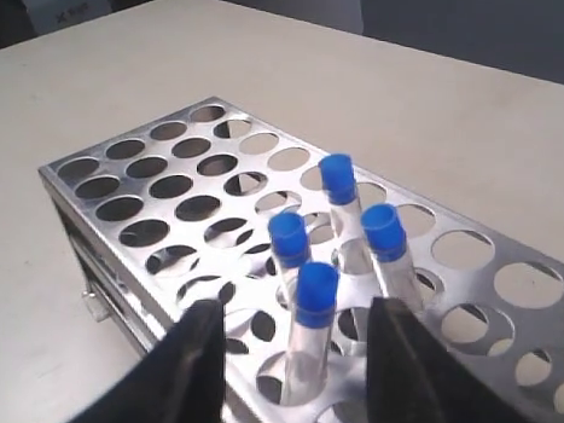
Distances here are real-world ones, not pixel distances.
how far between pixel column 310, row 27 and pixel column 355, row 145
Tell me briefly.
Straight line: 30.2 cm.
How far is pixel column 429, row 259 to pixel column 238, row 232? Tell me briefly.
About 8.1 cm.
Let me know the depth of pixel column 449, row 190. Tell me briefly.
About 38.9 cm.
Depth to pixel column 355, row 145, please. Tell me briefly.
45.5 cm from the camera.
Compare pixel column 332, row 274 with pixel column 325, row 218: which one is closer to the camera? Answer in a sentence.
Pixel column 332, row 274 is the nearer one.
What's the range from the camera to pixel column 429, row 259? Answer in a sentence.
It's roughly 21.2 cm from the lens.
